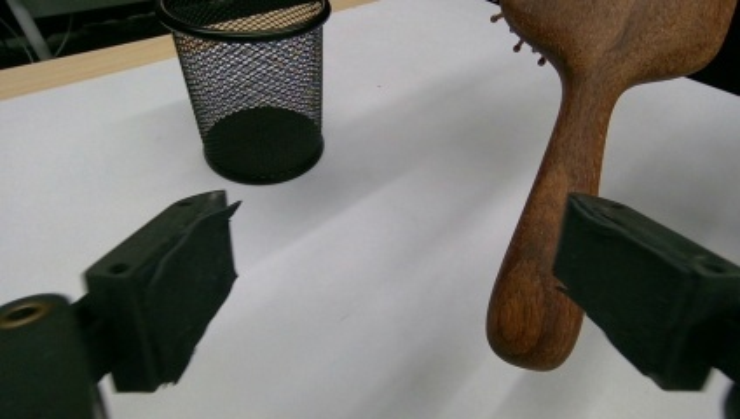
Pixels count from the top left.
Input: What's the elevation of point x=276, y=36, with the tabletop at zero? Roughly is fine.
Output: It's 9cm up.
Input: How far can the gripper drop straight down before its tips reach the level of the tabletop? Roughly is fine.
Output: The tips are 9cm up.
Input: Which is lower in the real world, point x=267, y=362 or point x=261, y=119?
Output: Point x=267, y=362 is lower.
